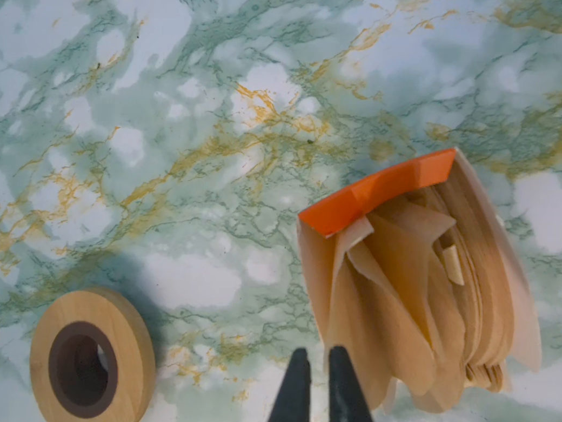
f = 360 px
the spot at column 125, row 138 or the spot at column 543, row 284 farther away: the spot at column 125, row 138
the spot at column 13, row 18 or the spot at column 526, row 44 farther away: the spot at column 13, row 18
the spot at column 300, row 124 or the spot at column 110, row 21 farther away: the spot at column 110, row 21
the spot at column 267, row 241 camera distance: 25 centimeters
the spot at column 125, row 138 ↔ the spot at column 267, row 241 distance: 14 centimeters
